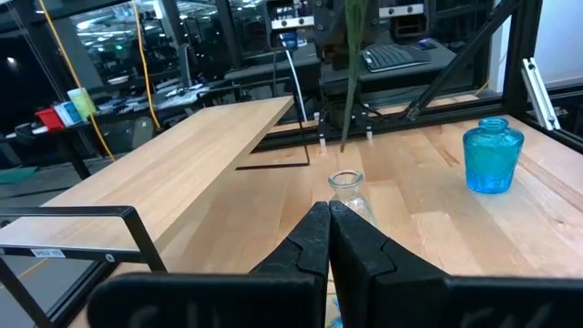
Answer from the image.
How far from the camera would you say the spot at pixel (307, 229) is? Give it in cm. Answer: 8.1 cm from the camera.
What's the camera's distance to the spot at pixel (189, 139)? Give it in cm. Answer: It's 42.6 cm away.
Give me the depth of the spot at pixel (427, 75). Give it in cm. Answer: Depth: 88.8 cm.
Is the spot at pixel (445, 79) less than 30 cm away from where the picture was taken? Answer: No
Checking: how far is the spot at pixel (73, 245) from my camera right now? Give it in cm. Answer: It's roughly 23.4 cm from the lens.
